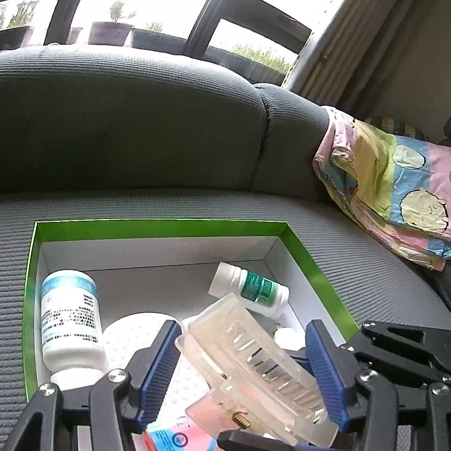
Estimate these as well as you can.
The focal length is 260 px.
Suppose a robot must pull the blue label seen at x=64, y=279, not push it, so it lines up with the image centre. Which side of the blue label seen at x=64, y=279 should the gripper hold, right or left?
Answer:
Right
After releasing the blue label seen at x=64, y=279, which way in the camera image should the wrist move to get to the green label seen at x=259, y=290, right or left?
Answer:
Right
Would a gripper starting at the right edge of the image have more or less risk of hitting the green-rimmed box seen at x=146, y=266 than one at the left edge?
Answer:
Less
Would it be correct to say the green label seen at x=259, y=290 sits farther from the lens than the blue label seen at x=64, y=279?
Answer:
Yes
